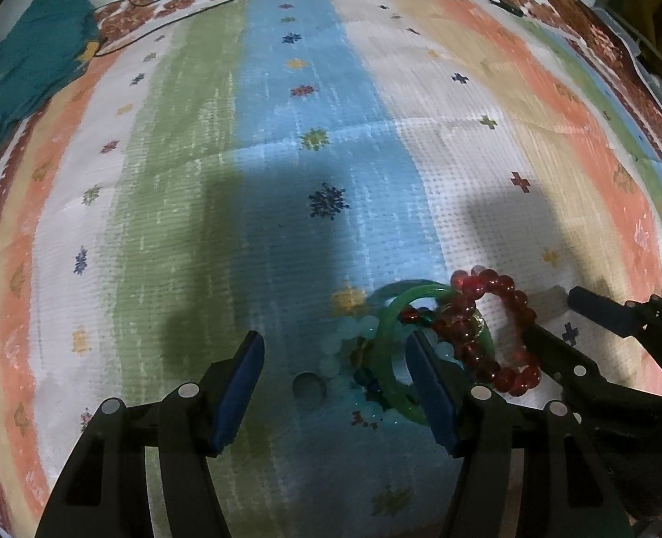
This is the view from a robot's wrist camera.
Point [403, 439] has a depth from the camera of 0.12 m.
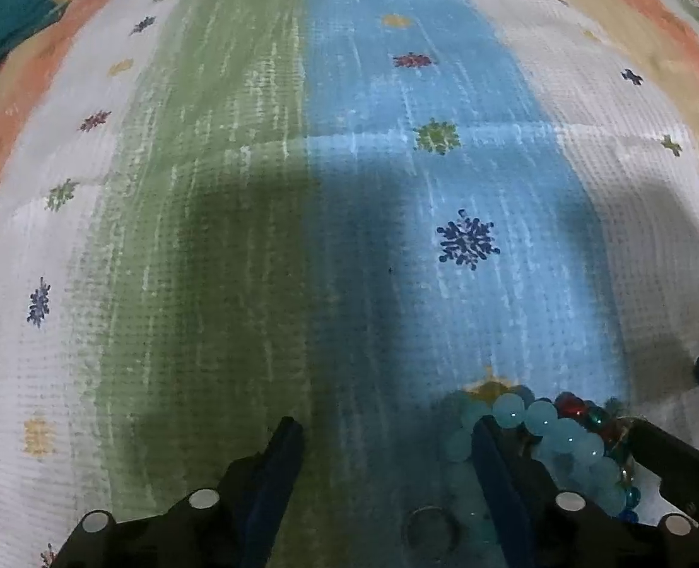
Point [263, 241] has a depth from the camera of 0.14 m.
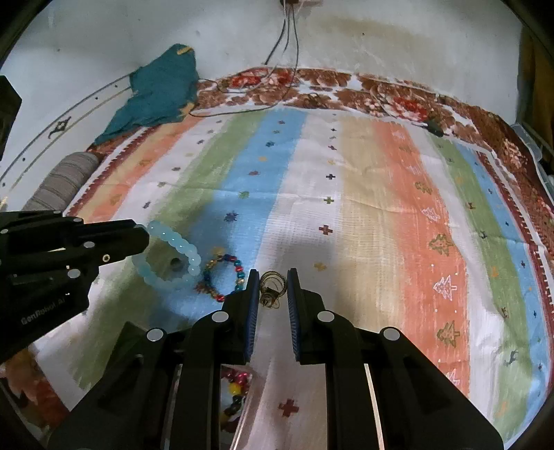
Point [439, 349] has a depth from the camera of 0.17 m.
